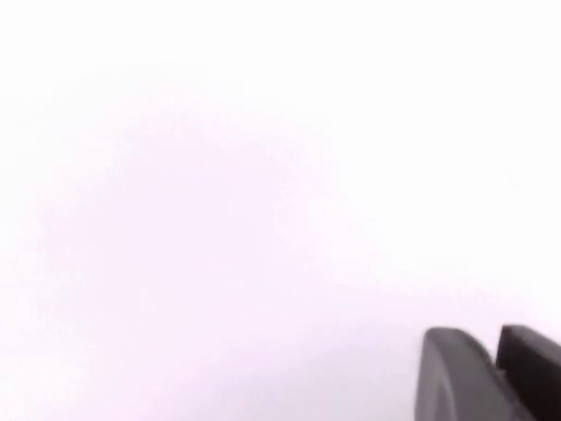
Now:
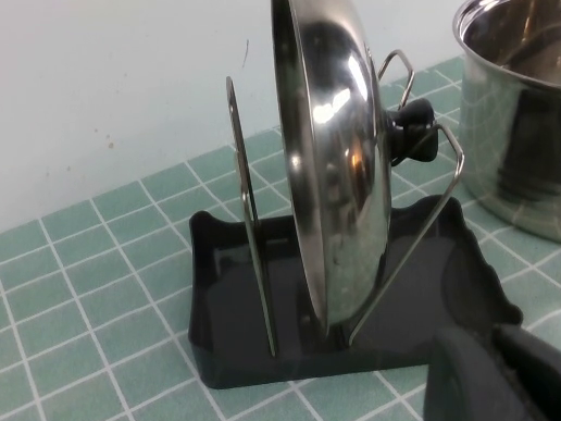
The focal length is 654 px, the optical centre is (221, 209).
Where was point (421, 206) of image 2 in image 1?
out of view
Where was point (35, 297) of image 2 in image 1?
out of view
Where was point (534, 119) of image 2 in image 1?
out of view
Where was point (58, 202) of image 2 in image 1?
out of view
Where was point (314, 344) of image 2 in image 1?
out of view
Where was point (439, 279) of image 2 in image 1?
out of view
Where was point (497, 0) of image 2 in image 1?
out of view
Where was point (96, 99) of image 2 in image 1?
out of view
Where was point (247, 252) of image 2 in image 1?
out of view
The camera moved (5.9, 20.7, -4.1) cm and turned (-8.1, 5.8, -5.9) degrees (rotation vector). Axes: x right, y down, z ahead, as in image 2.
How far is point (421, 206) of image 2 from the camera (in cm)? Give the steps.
Match in image 1: out of view, so can't triangulate
Depth: about 50.9 cm
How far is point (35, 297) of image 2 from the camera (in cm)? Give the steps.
Match in image 1: out of view, so can't triangulate
Depth: about 49.1 cm
